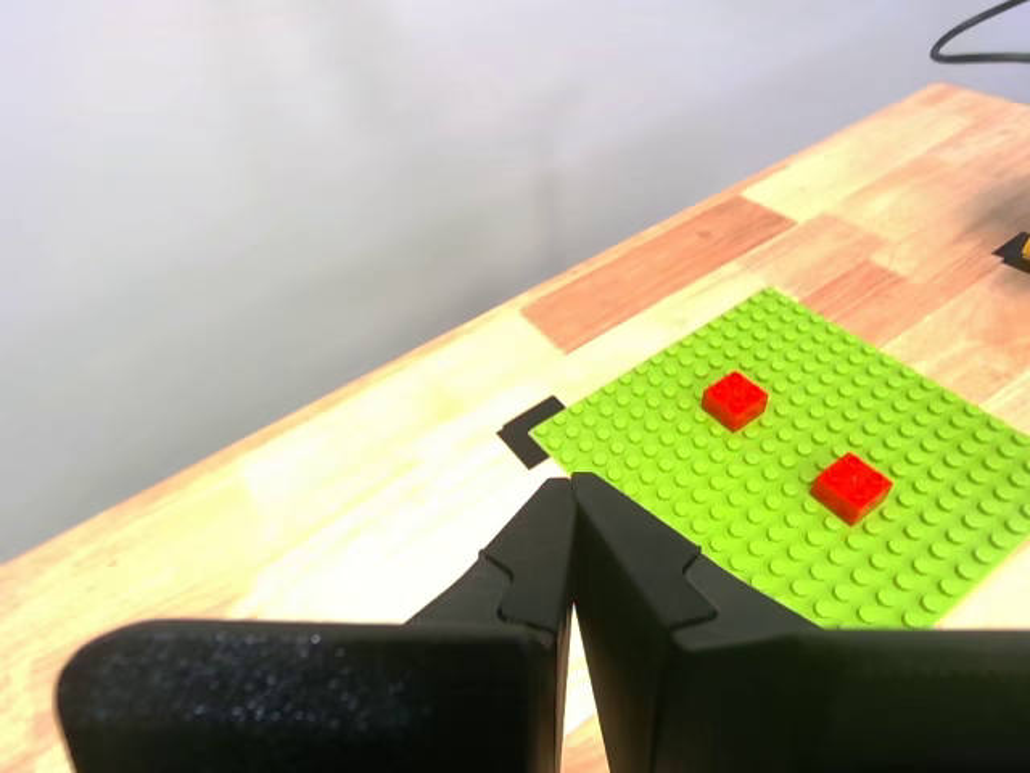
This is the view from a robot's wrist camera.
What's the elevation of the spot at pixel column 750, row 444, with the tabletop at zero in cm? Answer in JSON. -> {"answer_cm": 0.0}
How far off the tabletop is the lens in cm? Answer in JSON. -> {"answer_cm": 36.5}
